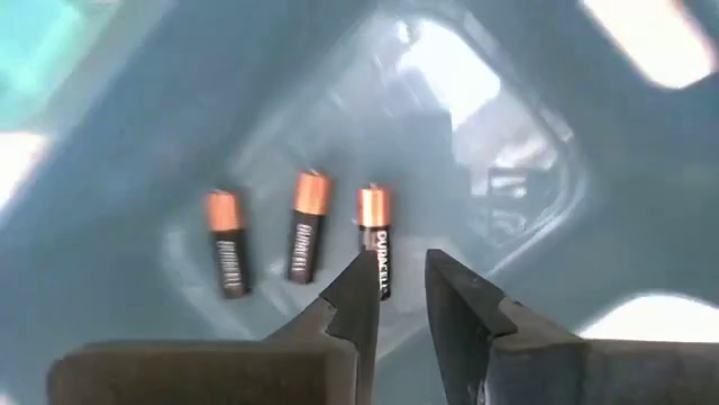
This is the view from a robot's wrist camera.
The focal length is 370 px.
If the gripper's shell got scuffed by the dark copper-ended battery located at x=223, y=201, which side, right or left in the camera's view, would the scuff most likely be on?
left
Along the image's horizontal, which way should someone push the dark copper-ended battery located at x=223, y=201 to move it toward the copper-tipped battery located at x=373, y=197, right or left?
right
